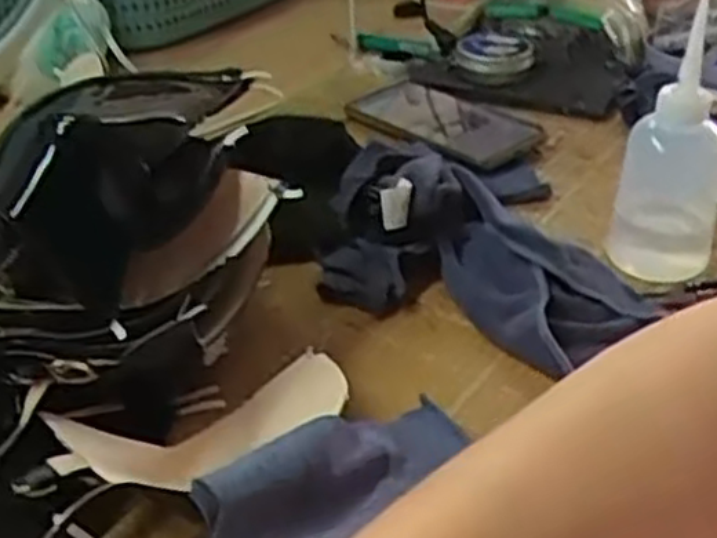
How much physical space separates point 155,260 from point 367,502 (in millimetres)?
155

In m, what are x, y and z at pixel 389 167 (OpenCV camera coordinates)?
(0.020, -0.065, 0.618)

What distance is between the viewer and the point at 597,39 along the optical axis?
866 millimetres

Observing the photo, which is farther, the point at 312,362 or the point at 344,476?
the point at 312,362

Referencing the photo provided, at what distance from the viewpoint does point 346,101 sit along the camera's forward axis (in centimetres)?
85.8

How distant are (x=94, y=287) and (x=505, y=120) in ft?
1.372

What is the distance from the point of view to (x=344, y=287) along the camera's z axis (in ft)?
1.957

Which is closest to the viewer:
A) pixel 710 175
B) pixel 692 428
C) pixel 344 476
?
pixel 692 428

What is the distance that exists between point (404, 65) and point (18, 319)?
54.4cm

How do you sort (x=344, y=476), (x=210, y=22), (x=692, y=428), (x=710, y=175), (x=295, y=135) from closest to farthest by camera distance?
(x=692, y=428) → (x=344, y=476) → (x=710, y=175) → (x=295, y=135) → (x=210, y=22)

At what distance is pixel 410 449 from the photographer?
0.476m

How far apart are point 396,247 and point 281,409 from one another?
15.4 cm

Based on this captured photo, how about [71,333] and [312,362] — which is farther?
[312,362]

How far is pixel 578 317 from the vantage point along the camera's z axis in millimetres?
559

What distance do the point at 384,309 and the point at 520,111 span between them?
0.288m

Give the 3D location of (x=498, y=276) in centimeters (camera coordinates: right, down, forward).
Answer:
(8.6, 0.5, 58.4)

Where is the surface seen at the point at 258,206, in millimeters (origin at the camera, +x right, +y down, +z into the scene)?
(-50, -31, 482)

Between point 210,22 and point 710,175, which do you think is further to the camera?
point 210,22

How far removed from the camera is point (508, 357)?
537 millimetres

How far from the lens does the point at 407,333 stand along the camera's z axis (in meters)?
0.566

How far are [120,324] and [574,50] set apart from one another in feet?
1.818

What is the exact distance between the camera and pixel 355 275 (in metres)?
0.603

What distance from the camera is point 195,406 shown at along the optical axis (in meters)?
0.513
